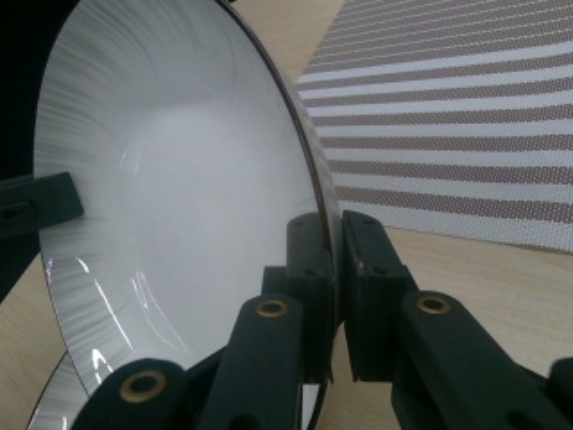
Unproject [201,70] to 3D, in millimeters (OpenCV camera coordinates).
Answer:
(-35, -60, 163)

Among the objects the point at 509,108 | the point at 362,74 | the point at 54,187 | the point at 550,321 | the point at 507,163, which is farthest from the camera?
the point at 362,74

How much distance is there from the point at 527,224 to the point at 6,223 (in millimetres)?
255

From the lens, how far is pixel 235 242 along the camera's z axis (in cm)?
17.5

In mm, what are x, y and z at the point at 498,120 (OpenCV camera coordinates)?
(134, -59, 241)

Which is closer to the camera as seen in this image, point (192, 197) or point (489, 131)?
point (192, 197)

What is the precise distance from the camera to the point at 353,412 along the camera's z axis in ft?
0.622

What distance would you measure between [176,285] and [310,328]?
5.33 inches

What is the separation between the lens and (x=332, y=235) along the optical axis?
9.3 centimetres

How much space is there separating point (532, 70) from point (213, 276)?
0.791 ft

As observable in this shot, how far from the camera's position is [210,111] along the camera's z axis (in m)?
0.171

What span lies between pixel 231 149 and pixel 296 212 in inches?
1.79

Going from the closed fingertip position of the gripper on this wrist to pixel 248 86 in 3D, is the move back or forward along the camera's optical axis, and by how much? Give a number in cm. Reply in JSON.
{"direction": "forward", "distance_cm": 3.6}

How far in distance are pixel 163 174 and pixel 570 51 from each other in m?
0.262

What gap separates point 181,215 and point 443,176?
15.7 cm

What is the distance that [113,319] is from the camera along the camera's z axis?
0.207 metres

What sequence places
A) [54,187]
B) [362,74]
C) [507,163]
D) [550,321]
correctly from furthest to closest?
[362,74] > [507,163] > [54,187] > [550,321]

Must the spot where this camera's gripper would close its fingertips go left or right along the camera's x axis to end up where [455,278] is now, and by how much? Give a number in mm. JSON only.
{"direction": "right", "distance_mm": 77}

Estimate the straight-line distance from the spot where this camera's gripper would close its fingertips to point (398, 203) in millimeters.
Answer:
145

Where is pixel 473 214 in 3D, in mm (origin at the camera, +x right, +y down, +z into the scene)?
(105, -1, 215)

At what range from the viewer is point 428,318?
0.065 metres

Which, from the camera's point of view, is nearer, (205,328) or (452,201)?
(205,328)

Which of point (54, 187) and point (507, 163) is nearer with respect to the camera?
point (54, 187)

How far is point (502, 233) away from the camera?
20.1 centimetres

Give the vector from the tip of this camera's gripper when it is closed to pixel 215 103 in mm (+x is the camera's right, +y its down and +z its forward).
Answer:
(-42, -55, 56)

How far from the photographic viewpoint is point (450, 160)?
242 mm

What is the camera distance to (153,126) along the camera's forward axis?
0.623 ft
